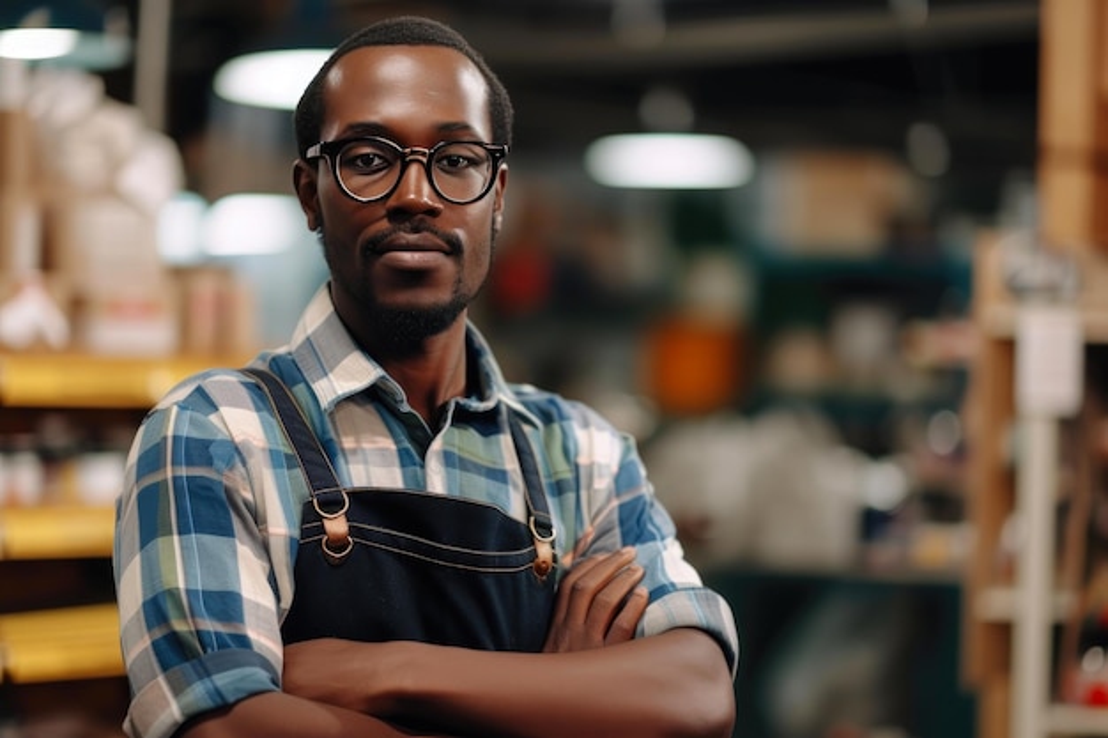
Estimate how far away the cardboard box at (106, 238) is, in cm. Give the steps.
Edges: (49, 244), (156, 244)
Real span ≈ 25.6 cm
Span in pixels = 156 − 49 = 107 px
Focal length ≈ 1690 px
Depth = focal length × real span ÷ span in pixels = 1690 × 25.6 ÷ 107 = 404.3 cm
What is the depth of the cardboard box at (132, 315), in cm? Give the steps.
Edges: (73, 315), (177, 315)
Real span ≈ 25.0 cm
Span in pixels = 177 − 73 = 104 px
Depth = focal length × real span ÷ span in pixels = 1690 × 25.0 ÷ 104 = 406.2 cm
